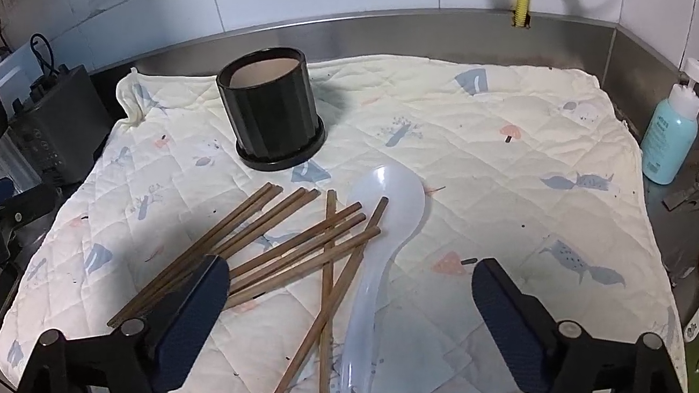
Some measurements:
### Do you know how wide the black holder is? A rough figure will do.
0.10 meters

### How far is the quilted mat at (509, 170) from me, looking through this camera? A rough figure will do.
0.33 meters

